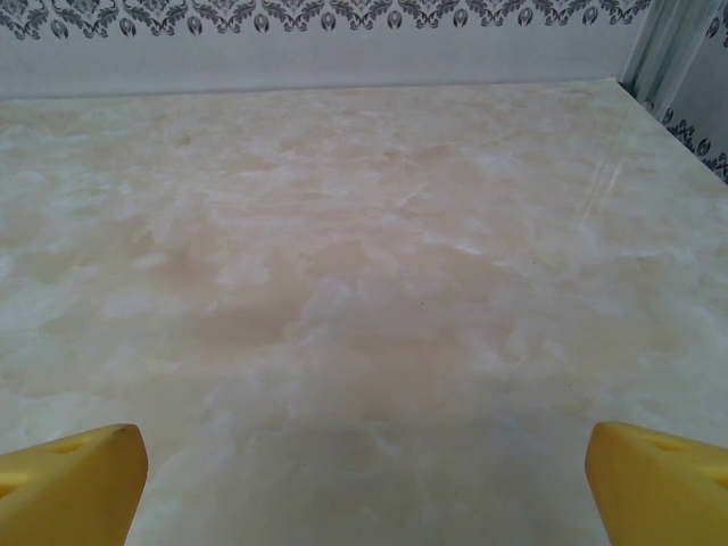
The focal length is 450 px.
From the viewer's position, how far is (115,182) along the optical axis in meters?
0.299

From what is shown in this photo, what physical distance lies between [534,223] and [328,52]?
271 mm

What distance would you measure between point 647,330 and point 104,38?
0.480 m

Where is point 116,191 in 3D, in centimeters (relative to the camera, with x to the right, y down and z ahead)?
(-16.3, -5.7, 29.2)

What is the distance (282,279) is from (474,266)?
102 mm

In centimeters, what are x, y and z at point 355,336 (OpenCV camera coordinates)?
(-0.4, 2.7, 20.9)

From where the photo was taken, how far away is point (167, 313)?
21.9 centimetres

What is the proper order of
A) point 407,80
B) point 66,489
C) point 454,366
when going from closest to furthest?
point 66,489 < point 454,366 < point 407,80

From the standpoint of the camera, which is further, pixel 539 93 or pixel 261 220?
pixel 539 93

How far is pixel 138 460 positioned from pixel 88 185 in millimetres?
266

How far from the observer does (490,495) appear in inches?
6.28

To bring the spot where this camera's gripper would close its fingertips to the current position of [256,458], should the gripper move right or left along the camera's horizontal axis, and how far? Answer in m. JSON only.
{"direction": "left", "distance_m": 0.042}

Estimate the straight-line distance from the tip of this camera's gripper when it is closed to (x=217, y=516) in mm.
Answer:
94

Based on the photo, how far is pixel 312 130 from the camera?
0.345 m

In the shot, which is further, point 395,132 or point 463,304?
point 395,132

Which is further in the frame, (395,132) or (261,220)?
(395,132)

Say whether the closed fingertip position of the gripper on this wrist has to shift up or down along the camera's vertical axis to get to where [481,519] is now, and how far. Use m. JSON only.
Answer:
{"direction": "down", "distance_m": 0.048}

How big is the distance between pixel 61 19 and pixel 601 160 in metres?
0.461

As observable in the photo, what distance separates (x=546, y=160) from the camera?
312 mm

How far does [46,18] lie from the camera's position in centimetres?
38.7

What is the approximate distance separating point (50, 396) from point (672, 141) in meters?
0.417

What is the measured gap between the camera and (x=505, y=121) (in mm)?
352

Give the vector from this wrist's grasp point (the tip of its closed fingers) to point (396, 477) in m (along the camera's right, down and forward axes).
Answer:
(0.011, 0.038, 0.071)

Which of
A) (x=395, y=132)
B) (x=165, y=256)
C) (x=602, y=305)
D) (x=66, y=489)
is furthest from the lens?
(x=395, y=132)

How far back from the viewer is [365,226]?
264 millimetres

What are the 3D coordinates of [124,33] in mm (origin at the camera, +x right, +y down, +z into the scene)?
(-215, -219, 397)

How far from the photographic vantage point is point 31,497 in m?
0.063
